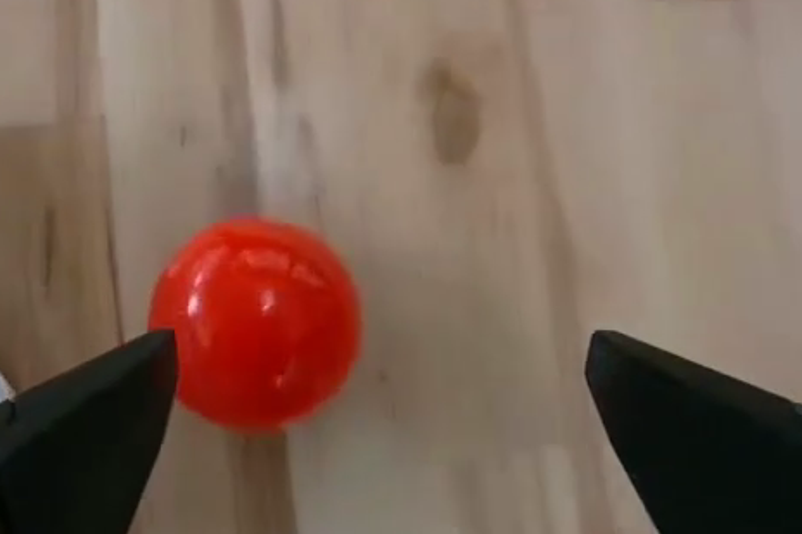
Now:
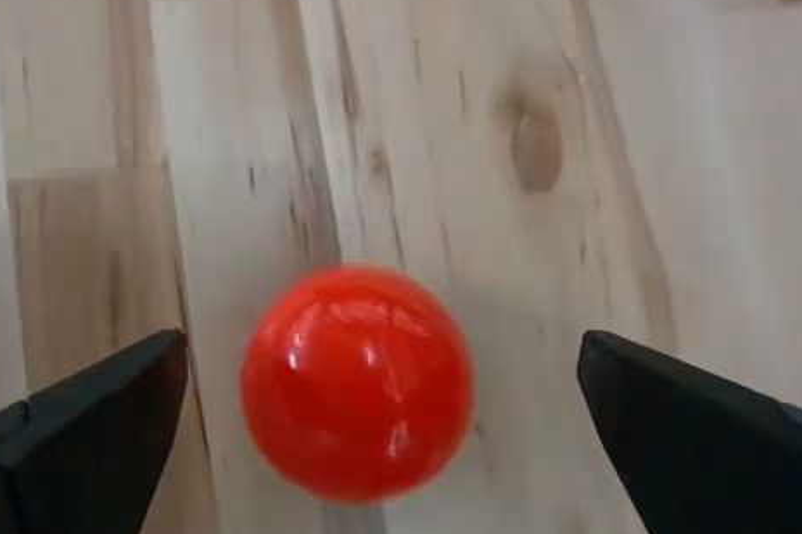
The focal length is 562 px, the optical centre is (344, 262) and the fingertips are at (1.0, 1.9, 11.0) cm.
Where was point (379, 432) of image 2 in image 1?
[272, 370]
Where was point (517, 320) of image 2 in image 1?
[427, 280]
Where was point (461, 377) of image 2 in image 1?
[350, 324]
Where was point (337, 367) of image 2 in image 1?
[239, 308]
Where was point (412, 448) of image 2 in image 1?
[300, 385]
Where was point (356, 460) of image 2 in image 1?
[250, 393]
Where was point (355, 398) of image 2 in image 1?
[252, 337]
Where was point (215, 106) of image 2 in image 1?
[152, 67]
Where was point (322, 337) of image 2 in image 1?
[226, 280]
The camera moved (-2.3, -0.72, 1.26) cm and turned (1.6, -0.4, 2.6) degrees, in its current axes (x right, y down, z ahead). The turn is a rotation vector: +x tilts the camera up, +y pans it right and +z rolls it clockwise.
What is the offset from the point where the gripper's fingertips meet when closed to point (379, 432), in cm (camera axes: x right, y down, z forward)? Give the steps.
Same point in image 1: (272, 370)
Lens distortion: small
Corrected for the turn = (272, 370) rotated by (-1.6, 0.4, -2.6) degrees = (281, 389)
Parallax in x = 281 - 379 = -98 px
Pixels from centre = 281 - 344 = -63 px
Depth = (focal length * move right - pixels from centre * move ahead) / parallax = (562 * (-2.3) - (-63) * 1.26) / (-98) = (-1292.6 - (-79.38)) / (-98) = -1213.22 / (-98) = 12.4 cm
Right of the camera = (x - centre x) * depth / focal length = (379 - 344) * 12.4 / 562 = 0.8 cm
Down from the camera = (y - centre y) * depth / focal length = (432 - 262) * 12.4 / 562 = 3.8 cm
Offset = (right, down, depth) - fingertips = (0.8, 3.8, 12.4) - (1.0, 1.9, 11.0) = (-0.2, 1.9, 1.4) cm
Between the fingers? no
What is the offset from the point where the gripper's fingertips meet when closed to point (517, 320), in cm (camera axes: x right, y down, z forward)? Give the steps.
Same point in image 1: (427, 280)
Lens distortion: small
Corrected for the turn = (427, 280) rotated by (-1.6, 0.4, -2.6) degrees = (432, 292)
Parallax in x = 432 - 517 = -85 px
Pixels from centre = 432 - 344 = 88 px
Depth = (focal length * move right - pixels from centre * move ahead) / parallax = (562 * (-2.3) - 88 * 1.26) / (-85) = (-1292.6 - 110.88) / (-85) = -1403.48 / (-85) = 16.5 cm
Right of the camera = (x - centre x) * depth / focal length = (517 - 344) * 16.5 / 562 = 5.1 cm
Down from the camera = (y - centre y) * depth / focal length = (320 - 262) * 16.5 / 562 = 1.7 cm
Offset = (right, down, depth) - fingertips = (5.1, 1.7, 16.5) - (1.0, 1.9, 11.0) = (4.1, -0.2, 5.5) cm
Between the fingers? no
